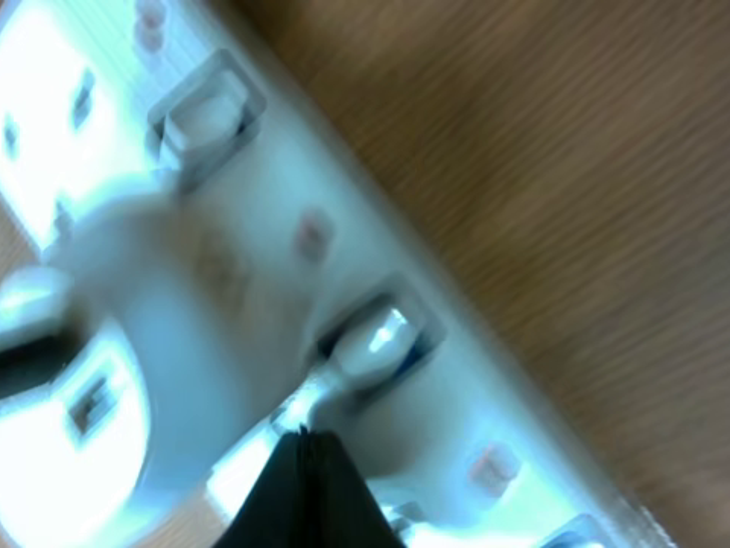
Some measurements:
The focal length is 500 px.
dist point (x=367, y=84) to point (x=95, y=239) (m):
0.063
depth reading for point (x=665, y=347) (m):
0.099
foreground pick, point (x=569, y=376) vs point (x=95, y=239):
point (x=95, y=239)
